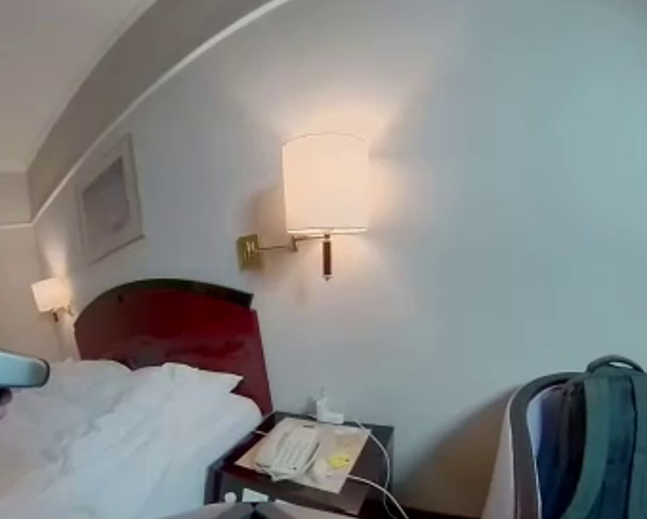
Operator: In terms of depth, which comes first from the camera: pixel [289, 392] or pixel [88, 237]?
Robot: Pixel [289, 392]
Operator: How far is pixel [350, 353] located from pixel [462, 168]?
Robot: Roughly 0.701 metres
Operator: how far away is pixel [56, 136] from pixel [289, 392]
Robot: Roughly 2.859 metres
